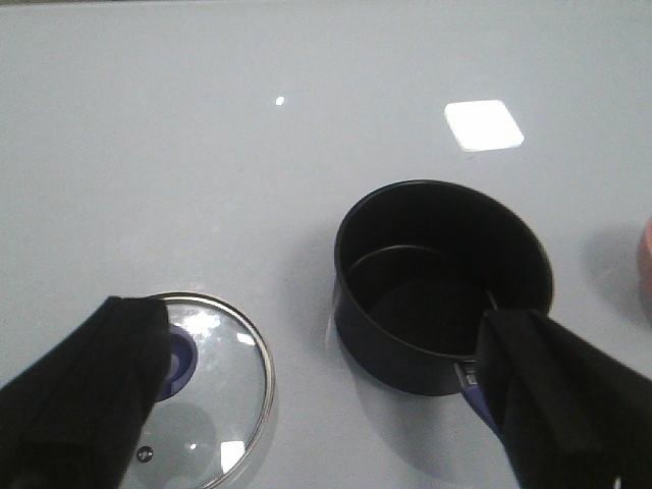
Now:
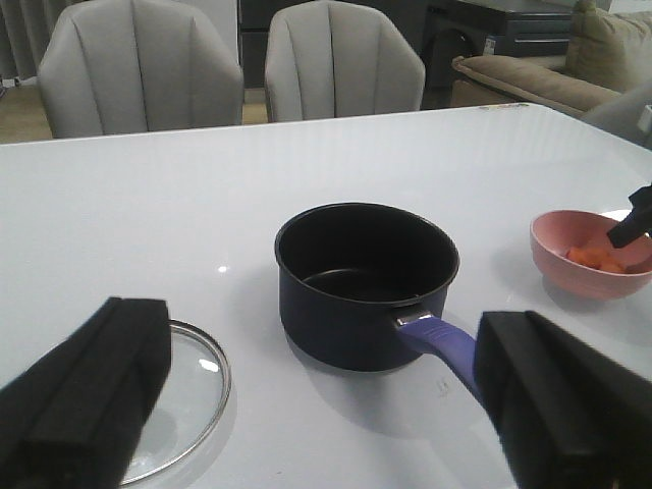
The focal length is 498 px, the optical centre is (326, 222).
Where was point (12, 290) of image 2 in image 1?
[55, 228]
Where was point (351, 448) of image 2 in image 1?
[392, 488]
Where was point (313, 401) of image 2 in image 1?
[357, 421]
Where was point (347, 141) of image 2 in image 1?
[435, 38]
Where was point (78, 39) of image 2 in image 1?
out of view
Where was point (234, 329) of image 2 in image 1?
[282, 311]
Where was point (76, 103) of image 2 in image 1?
out of view
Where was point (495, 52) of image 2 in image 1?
out of view
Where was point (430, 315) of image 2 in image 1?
hidden
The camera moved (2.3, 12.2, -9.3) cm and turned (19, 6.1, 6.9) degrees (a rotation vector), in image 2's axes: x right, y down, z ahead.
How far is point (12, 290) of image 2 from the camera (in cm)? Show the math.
Same point in image 1: (55, 228)
Lens distortion: small
Corrected for the turn = (55, 228) rotated by (-19, -6.1, -6.9) degrees = (-29, 449)
Shift in y = 449 − 290 = 159 px
Pixels from centre = 449 − 222 = 227 px
Depth = (focal length × move down − pixels from centre × move ahead) ÷ shift = (498 × 12.2 − 227 × (-9.3)) ÷ 159 = (6075.6 − (-2111.1)) ÷ 159 = 8186.7 ÷ 159 = 51.5 cm
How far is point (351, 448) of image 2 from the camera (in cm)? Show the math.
Same point in image 1: (392, 488)
Lens distortion: small
Corrected for the turn = (392, 488) rotated by (-19, -6.1, -6.9) degrees = (401, 740)
Shift in y = 740 − 448 = 292 px
Pixels from centre = 740 − 222 = 518 px
Depth = (focal length × move down − pixels from centre × move ahead) ÷ shift = (498 × 12.2 − 518 × (-9.3)) ÷ 292 = (6075.6 − (-4817.4)) ÷ 292 = 10893 ÷ 292 = 37.3 cm
